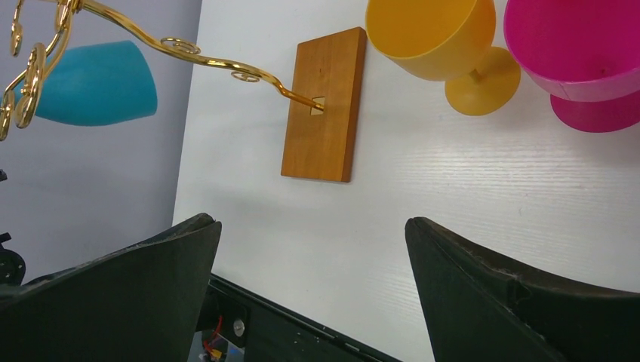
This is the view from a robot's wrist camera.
Point 84,212 appears at a camera distance of 68.9 cm.
The scene depth at point 629,105 is 26.3 cm.
Comparing point 508,95 and point 383,73, the more distant object is point 383,73.
In this image, the depth of point 496,160 is roughly 32.8 cm.
